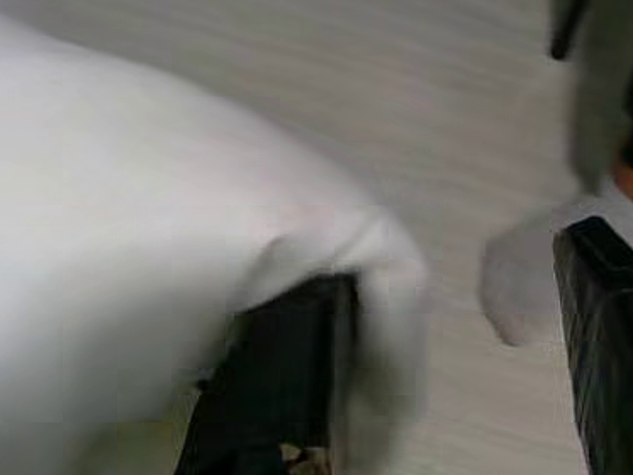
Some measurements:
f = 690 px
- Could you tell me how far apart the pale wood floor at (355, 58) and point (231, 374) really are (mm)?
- About 779 mm
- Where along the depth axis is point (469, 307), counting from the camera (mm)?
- About 686 mm
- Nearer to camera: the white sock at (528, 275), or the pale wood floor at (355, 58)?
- The white sock
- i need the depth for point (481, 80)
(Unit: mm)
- About 814 mm
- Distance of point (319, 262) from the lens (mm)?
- About 85 mm
